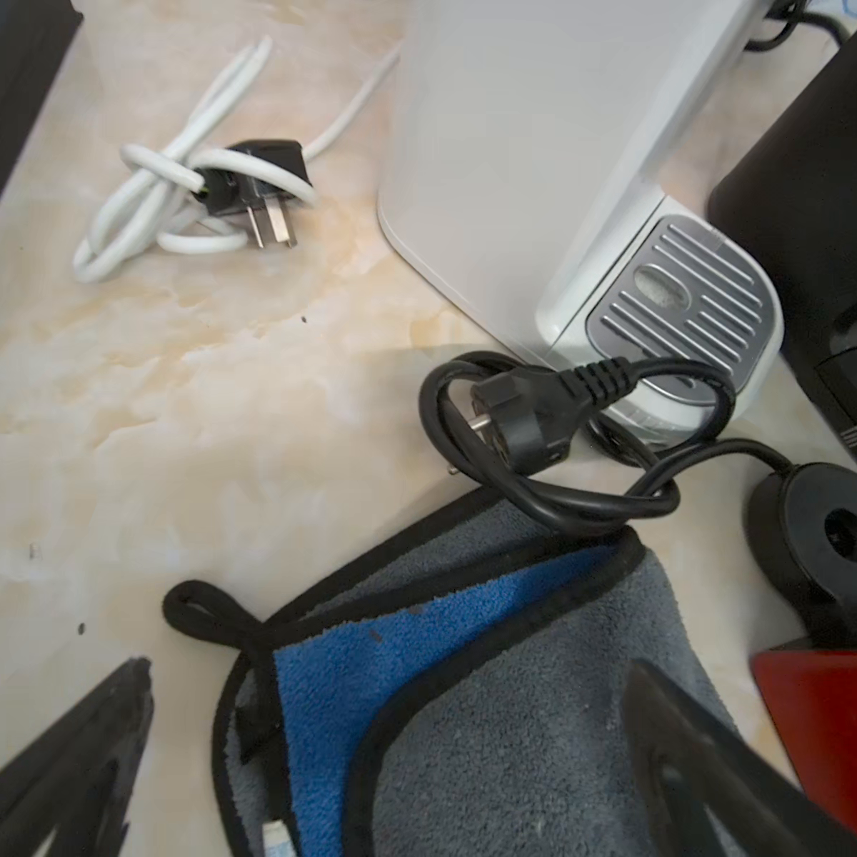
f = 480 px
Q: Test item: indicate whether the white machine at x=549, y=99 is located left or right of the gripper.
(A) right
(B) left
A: A
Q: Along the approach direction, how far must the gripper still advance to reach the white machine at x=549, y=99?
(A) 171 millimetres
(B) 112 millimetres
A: B
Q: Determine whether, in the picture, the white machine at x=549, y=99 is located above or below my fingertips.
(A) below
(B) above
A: B
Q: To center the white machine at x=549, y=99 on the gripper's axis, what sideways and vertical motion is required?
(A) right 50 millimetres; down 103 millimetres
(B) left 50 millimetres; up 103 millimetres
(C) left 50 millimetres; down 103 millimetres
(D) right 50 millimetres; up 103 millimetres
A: D
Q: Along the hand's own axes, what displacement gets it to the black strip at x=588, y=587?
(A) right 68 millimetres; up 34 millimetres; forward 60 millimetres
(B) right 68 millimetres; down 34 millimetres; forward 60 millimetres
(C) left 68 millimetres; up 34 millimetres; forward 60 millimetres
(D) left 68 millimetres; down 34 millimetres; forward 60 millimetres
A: B
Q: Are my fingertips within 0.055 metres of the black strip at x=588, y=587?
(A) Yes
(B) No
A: B
